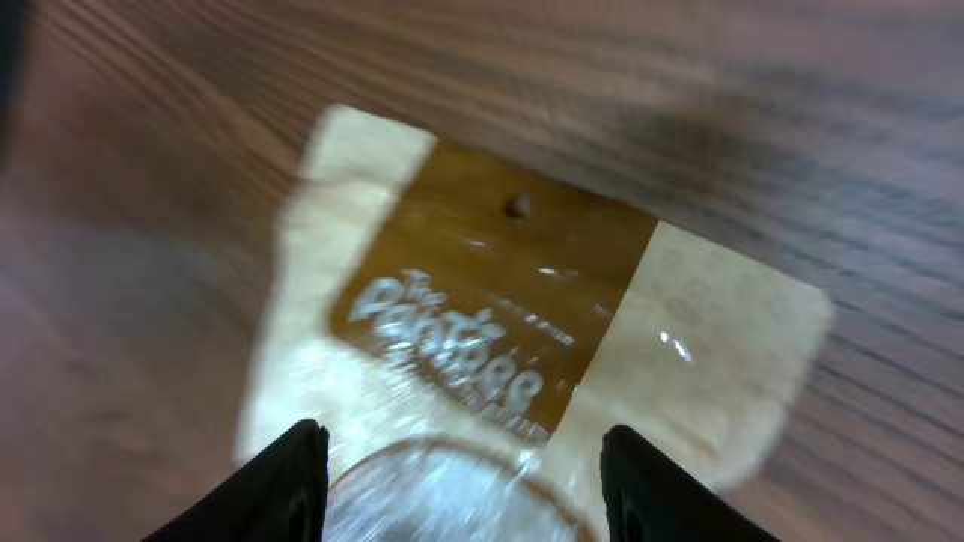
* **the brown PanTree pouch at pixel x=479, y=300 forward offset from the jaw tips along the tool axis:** 4 centimetres
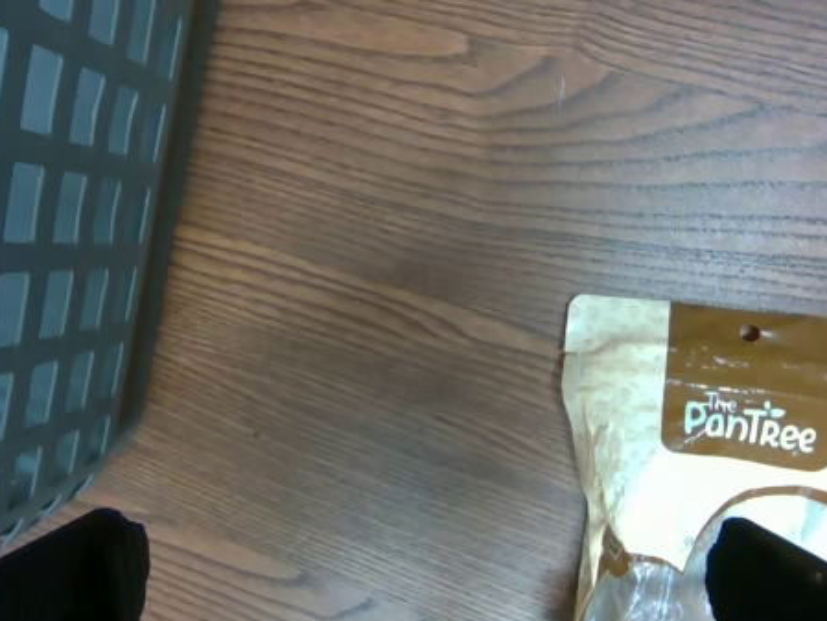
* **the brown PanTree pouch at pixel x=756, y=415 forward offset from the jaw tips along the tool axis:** 14 centimetres
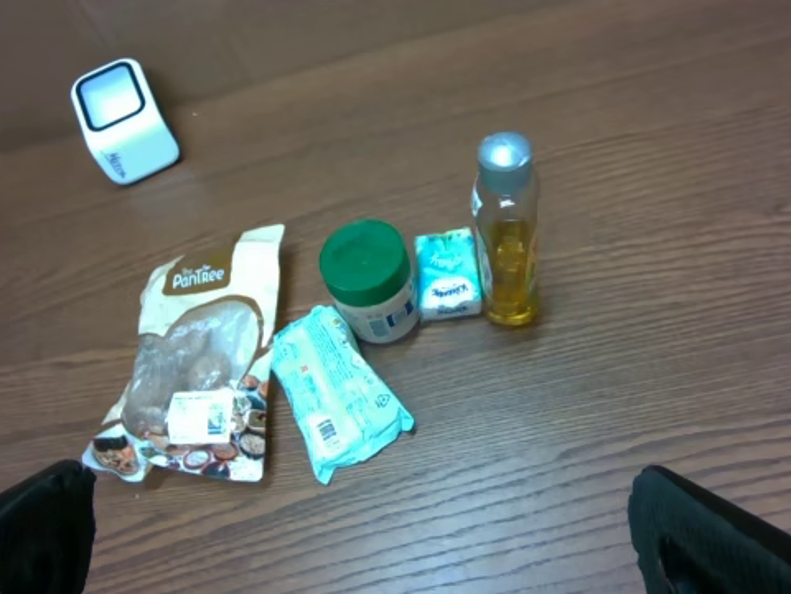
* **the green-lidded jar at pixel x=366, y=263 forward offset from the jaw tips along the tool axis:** 29 centimetres
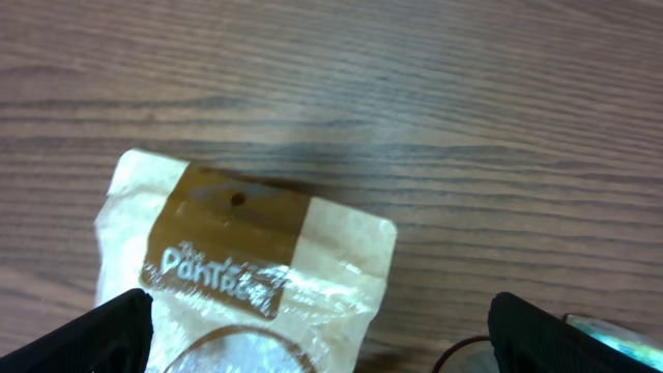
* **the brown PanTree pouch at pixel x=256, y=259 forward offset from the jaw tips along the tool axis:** 6 centimetres
